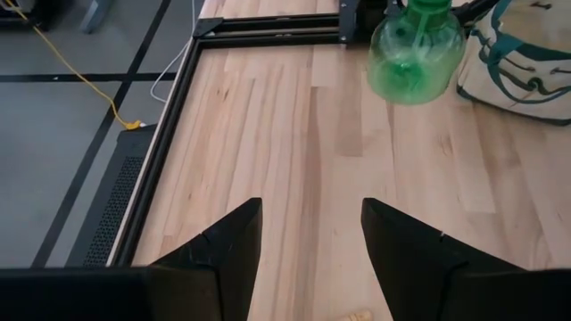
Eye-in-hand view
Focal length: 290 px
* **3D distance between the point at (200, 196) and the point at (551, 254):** 49.5 centimeters
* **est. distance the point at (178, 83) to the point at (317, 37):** 29.8 centimeters
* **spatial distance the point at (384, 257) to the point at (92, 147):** 195.2 centimeters
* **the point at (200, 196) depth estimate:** 46.8 centimeters
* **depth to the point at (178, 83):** 58.2 centimeters
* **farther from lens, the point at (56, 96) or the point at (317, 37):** the point at (56, 96)
